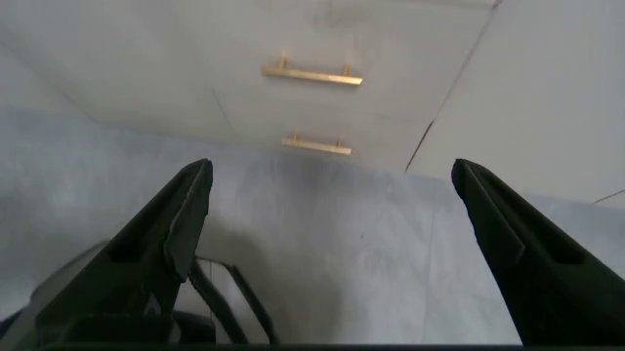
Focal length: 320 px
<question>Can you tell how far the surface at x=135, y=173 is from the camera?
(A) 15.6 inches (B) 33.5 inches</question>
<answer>B</answer>
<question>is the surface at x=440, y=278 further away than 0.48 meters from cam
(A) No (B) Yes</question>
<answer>B</answer>
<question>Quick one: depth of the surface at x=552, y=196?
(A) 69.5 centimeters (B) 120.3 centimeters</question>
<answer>A</answer>
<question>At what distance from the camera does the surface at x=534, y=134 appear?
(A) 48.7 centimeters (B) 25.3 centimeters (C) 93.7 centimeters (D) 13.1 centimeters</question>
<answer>A</answer>
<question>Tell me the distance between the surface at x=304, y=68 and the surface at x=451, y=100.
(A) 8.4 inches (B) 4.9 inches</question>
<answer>A</answer>
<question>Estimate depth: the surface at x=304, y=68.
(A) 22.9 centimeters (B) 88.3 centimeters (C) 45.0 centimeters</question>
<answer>C</answer>
